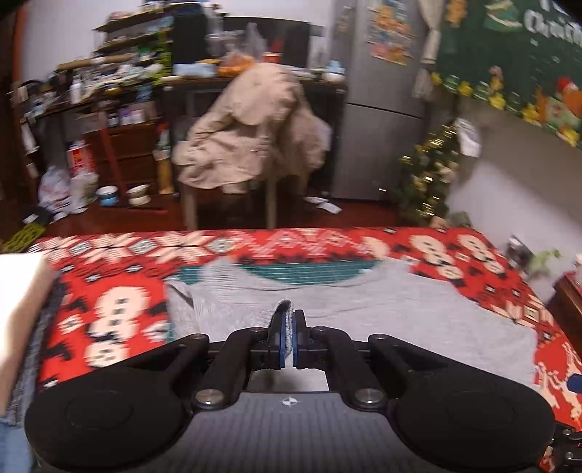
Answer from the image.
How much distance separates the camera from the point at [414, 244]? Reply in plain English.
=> In camera coordinates, the point at [414, 244] has a depth of 45.2 cm.
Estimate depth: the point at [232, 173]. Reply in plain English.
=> From where the picture was taken, the point at [232, 173] is about 88.9 cm away.
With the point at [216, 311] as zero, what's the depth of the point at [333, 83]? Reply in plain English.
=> The point at [333, 83] is farther from the camera than the point at [216, 311] by 95.7 cm.
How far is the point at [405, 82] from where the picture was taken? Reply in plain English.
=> Measured from the camera, the point at [405, 82] is 118.7 cm away.
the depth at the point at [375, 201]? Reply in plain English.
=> From where the picture was taken, the point at [375, 201] is about 167.6 cm away.
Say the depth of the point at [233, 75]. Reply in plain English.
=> The camera is separated from the point at [233, 75] by 115.7 cm.
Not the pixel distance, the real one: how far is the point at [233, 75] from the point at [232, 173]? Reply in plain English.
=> Going straight from the point at [233, 75] to the point at [232, 173] covers 70.6 cm.
